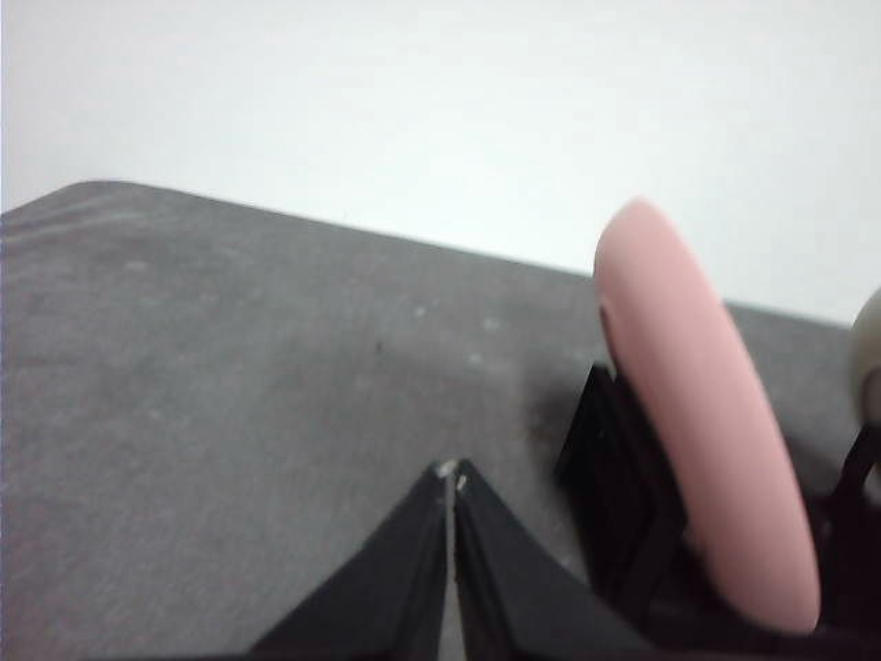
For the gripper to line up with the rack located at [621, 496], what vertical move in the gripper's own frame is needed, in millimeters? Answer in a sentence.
The up/down move of the end effector in its own frame that lines it up with the rack located at [621, 496] is 105 millimeters down.
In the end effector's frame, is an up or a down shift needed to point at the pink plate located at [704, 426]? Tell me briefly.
The gripper should go down.
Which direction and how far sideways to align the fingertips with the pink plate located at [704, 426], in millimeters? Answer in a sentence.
With respect to the gripper tips, the lateral displacement of the pink plate located at [704, 426] is 86 millimeters right.
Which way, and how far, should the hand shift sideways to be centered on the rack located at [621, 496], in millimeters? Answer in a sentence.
The side-to-side move that centers the gripper on the rack located at [621, 496] is 79 millimeters right.
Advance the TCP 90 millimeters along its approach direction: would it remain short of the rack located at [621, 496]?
Yes.
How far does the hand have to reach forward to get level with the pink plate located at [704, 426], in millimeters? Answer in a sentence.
Projected onto the approach axis, the distance from the fingertips to the pink plate located at [704, 426] comes to 86 millimeters.
